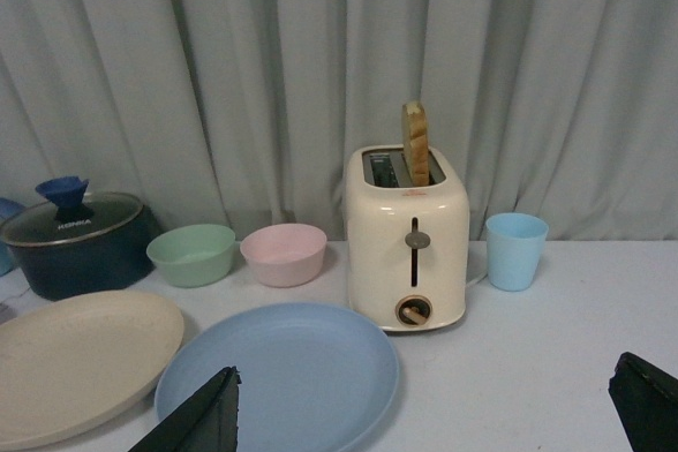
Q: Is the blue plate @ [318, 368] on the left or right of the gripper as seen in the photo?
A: Left
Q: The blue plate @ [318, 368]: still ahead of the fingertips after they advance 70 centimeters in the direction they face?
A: No
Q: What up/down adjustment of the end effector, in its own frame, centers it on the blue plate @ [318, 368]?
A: 25.7 centimeters down
